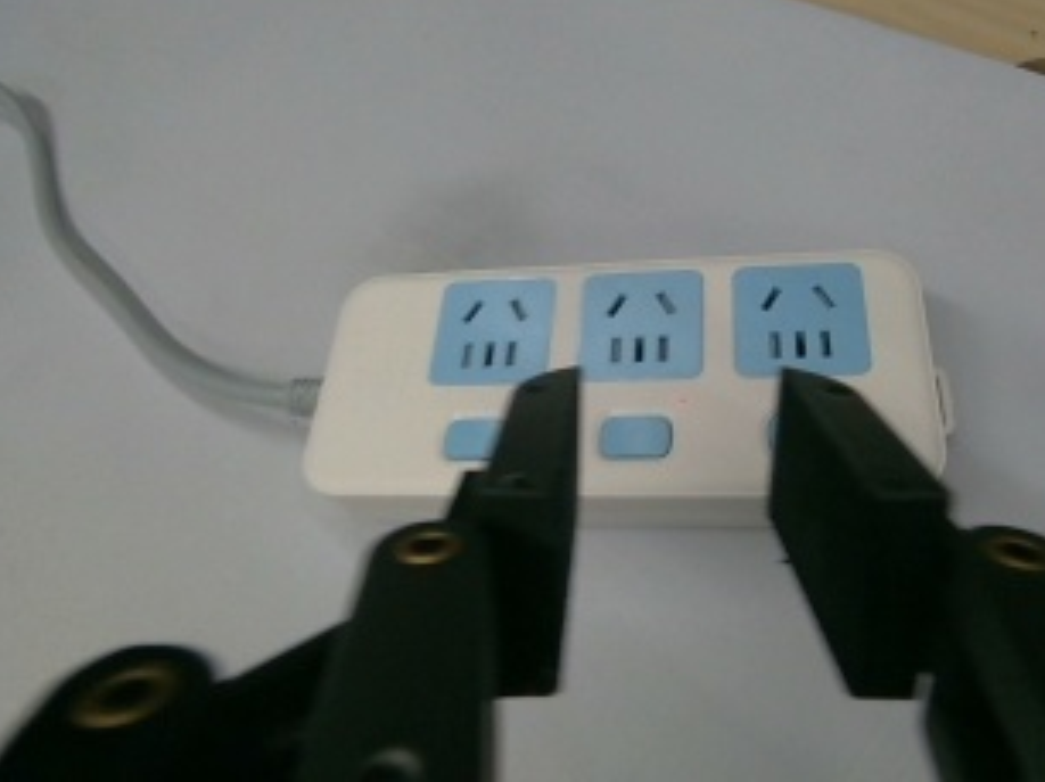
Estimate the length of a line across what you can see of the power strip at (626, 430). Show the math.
Physical size ≈ 7.2 cm
Opposite edges: (619, 263), (630, 522)
Size in pixels = √((630 − 619)² + (522 − 263)²) = 259 px
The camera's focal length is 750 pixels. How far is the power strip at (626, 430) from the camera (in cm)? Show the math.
Depth = focal length × physical size / size in pixels = 750 × 7.2 / 259 = 20.8 cm
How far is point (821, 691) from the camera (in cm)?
17.7
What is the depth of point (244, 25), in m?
0.350
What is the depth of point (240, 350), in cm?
26.0
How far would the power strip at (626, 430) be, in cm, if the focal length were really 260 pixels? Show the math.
Depth = focal length × physical size / size in pixels = 260 × 7.2 / 259 = 7.2 cm
